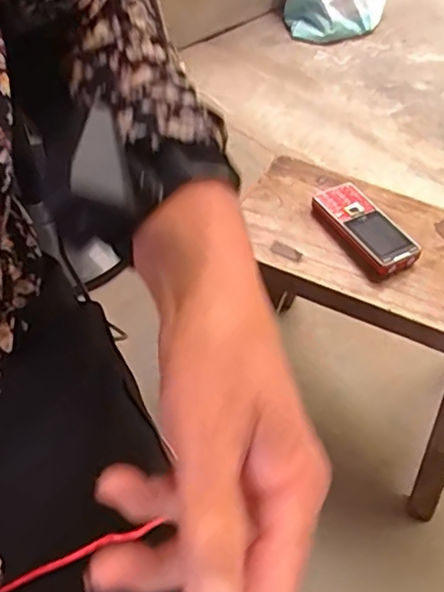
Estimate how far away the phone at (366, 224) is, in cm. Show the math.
Edge pixels: (326, 188), (406, 268)
True size across the line of sight ≈ 12.4 cm
Size in pixels = √((406 - 326)² + (268 - 188)²) = 113 px
Focal length ≈ 600 px
Distance = focal length · true size / size in pixels = 600 · 12.4 / 113 = 65.8 cm
